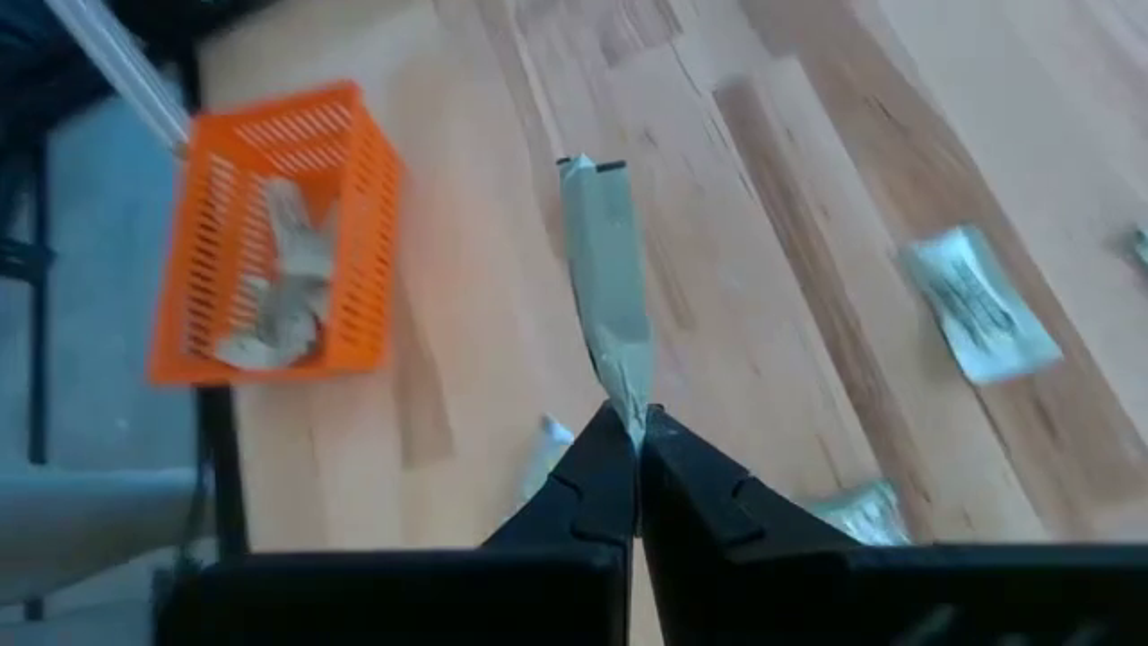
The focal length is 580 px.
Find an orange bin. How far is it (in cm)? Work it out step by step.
Pixel: (305, 137)
Edge pixels: (175, 223), (394, 248)
Size in the image = sqrt((394 - 175)^2 + (248 - 223)^2) = 220 px
True size ≈ 11.7 cm
Depth = focal length * true size / size in the image = 580 * 11.7 / 220 = 30.8 cm
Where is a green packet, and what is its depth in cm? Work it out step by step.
Pixel: (1001, 347)
Edge pixels: (941, 235), (1020, 376)
Size in the image = sqrt((1020 - 941)^2 + (376 - 235)^2) = 162 px
True size ≈ 6.4 cm
Depth = focal length * true size / size in the image = 580 * 6.4 / 162 = 22.9 cm
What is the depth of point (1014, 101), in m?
0.25
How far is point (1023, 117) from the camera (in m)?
0.25
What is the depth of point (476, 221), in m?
0.32
